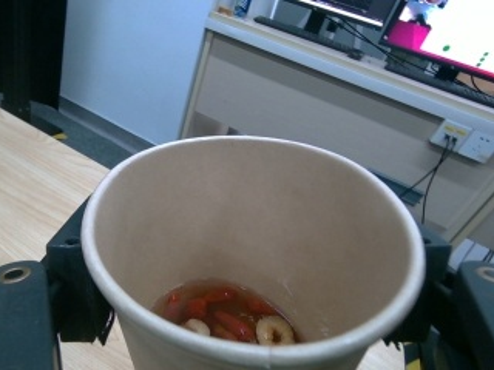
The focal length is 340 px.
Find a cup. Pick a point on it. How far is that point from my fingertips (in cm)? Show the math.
Where the fingertips would meet: pixel (229, 204), depth ≈ 11.2 cm
Cup: pixel (257, 211), depth ≈ 11.5 cm
Ahead = object depth − fingertip depth = 11.5 − 11.2 = 0.3 cm
Right of the fingertips ≈ 1.0 cm
Down from the fingertips ≈ 0.3 cm
Total distance = √(ahead² + right² + down²) = √(0.3² + 1.0² + 0.3²) = 1.1 cm
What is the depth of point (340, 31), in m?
1.617
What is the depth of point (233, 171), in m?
0.109
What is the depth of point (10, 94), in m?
1.508
